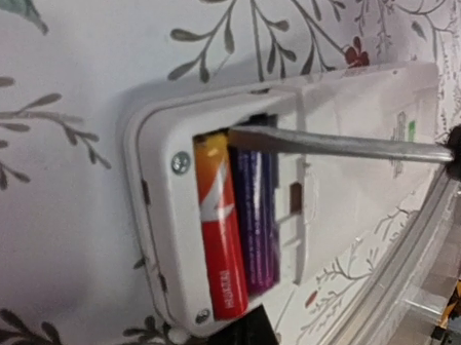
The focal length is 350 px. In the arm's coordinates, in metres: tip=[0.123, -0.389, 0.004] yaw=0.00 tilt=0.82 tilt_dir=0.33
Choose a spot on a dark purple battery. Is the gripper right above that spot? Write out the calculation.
Dark purple battery: pixel (254, 167)
Where the gripper would land: (236, 307)
Offset right in the picture ~ -0.007 m (as if seen from straight overhead; perspective puts the point's pixel right of the landing spot)
Offset up in the picture ~ 0.048 m
Picture right, in the arm's axes = (cos(yaw), sin(yaw)) = (cos(0.00), sin(0.00)) = (1.000, 0.000)
Picture up, in the arm's axes = (-sin(yaw), cos(yaw)) = (0.000, 1.000)
Move = offset right * picture right + offset up * picture up = -0.007 * (1.000, 0.000) + 0.048 * (0.000, 1.000) = (-0.007, 0.048) m
Target = tip + move = (0.123, -0.389) + (-0.007, 0.048) = (0.116, -0.341) m
Length of the move = sqrt((-0.007)**2 + 0.048**2) = 0.049 m
Lined up (within 0.02 m)? 0.049 >= 0.02, so no
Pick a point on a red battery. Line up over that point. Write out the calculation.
Red battery: pixel (226, 273)
Where the gripper would land: (236, 307)
Offset right in the picture ~ -0.017 m
Offset up in the picture ~ 0.027 m
Picture right, in the arm's axes = (cos(yaw), sin(yaw)) = (cos(0.00), sin(0.00)) = (1.000, 0.000)
Picture up, in the arm's axes = (-sin(yaw), cos(yaw)) = (0.000, 1.000)
Move = offset right * picture right + offset up * picture up = -0.017 * (1.000, 0.000) + 0.027 * (0.000, 1.000) = (-0.017, 0.027) m
Target = tip + move = (0.123, -0.389) + (-0.017, 0.027) = (0.106, -0.362) m
Length of the move = sqrt((-0.017)**2 + 0.027**2) = 0.032 m
Lined up before the move (within 0.02 m)? 0.032 >= 0.02, so no
